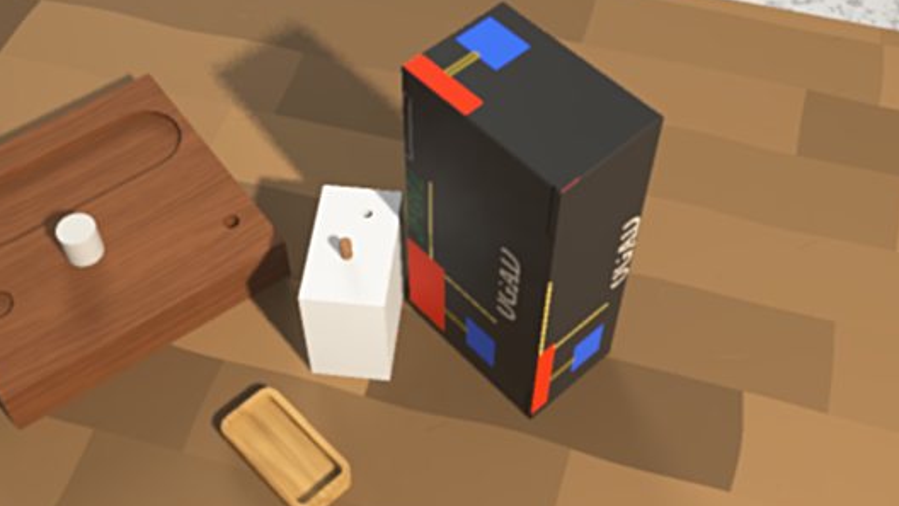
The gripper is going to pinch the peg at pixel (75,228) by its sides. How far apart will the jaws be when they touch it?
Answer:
2.0 cm
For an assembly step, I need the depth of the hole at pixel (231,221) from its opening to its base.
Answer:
0.5 cm
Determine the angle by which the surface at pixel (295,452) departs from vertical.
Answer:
90 deg
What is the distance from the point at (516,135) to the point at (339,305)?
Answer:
14.4 cm
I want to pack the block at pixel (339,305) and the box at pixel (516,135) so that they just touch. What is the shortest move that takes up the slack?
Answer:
0.5 cm
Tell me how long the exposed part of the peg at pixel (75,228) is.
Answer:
2.0 cm
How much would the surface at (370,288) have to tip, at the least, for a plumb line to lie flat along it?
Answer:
90 deg
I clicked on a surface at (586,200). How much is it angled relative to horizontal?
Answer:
90 deg
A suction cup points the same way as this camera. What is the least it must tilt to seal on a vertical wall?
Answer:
54 deg
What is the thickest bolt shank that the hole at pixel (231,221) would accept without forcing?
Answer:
0.9 cm
